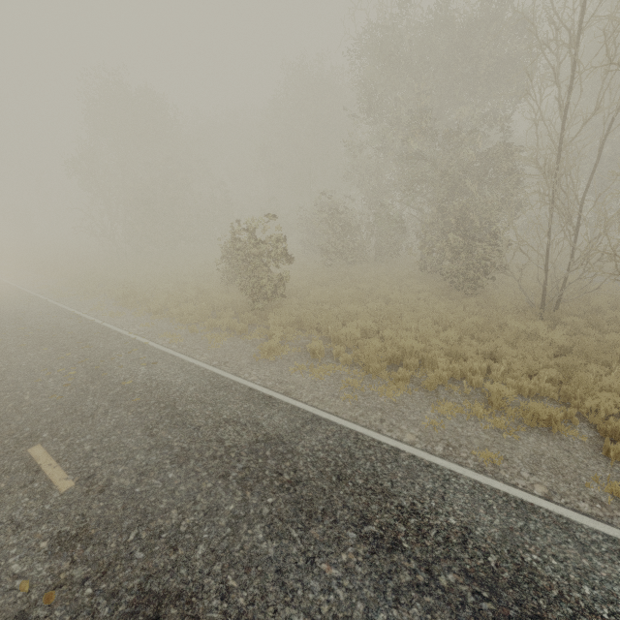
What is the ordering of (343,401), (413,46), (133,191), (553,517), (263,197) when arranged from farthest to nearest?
(263,197), (133,191), (413,46), (343,401), (553,517)

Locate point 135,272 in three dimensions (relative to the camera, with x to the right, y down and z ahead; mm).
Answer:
(-11819, -2521, 20953)

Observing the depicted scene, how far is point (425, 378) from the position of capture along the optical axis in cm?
779

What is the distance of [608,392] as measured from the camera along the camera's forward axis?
20.9ft

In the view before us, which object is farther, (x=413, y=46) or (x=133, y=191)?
(x=133, y=191)

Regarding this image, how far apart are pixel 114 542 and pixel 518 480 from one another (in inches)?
228

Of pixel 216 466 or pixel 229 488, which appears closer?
pixel 229 488

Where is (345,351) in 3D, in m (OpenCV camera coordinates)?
(1.06, 1.24, 9.32)

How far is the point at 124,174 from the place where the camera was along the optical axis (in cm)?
2428

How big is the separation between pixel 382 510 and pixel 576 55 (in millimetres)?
10234

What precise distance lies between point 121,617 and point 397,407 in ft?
17.4

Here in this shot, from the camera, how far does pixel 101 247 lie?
1236 inches

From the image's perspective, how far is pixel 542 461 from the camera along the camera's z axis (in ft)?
17.2

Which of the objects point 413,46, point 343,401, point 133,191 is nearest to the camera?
point 343,401

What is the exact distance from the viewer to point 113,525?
4.04 metres

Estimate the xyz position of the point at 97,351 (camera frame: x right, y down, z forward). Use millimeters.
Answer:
(-6232, 1207, 9086)

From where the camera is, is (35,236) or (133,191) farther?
(35,236)

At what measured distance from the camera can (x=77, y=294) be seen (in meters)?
15.9

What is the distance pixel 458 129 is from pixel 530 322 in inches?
404

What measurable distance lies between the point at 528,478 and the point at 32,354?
12173mm

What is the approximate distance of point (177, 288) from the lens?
16297 millimetres

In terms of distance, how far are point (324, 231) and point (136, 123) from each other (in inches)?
881
